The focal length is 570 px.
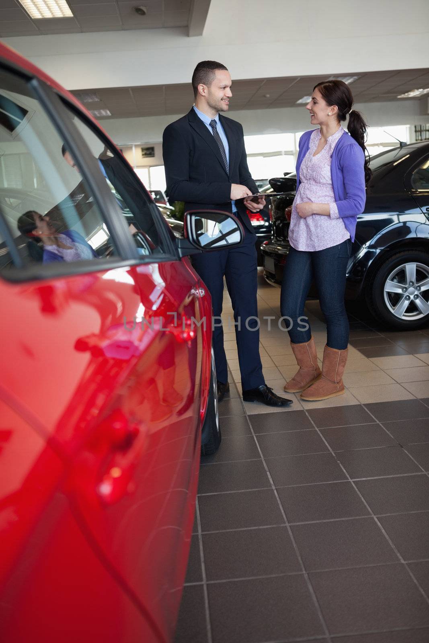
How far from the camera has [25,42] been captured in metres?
10.7

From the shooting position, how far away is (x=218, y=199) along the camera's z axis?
3.02 meters

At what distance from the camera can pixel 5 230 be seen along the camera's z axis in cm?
87

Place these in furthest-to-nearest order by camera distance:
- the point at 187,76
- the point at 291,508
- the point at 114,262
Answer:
the point at 187,76 > the point at 291,508 > the point at 114,262

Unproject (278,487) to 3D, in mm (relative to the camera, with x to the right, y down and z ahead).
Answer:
(266, 692, 2387)

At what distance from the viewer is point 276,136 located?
62.3ft

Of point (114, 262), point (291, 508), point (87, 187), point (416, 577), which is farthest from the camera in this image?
point (291, 508)

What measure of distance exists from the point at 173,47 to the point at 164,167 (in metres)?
9.01

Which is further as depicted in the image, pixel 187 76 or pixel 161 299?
pixel 187 76

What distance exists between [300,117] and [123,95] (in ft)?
23.0

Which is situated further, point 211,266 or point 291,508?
point 211,266

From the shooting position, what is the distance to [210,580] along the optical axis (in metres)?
1.80

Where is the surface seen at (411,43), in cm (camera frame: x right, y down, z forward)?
(393, -555, 1143)

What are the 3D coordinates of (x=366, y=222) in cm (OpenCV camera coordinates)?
(119, -77, 449)

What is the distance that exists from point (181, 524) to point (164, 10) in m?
10.6

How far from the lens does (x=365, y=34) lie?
11.3m

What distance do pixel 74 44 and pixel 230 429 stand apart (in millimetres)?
10042

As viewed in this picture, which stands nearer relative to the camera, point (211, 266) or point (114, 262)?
point (114, 262)

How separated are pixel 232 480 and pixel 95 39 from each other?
34.7 feet

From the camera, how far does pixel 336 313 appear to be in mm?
3301

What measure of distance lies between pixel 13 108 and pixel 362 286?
3558mm

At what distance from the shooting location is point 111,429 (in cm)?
70

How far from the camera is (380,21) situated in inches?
444
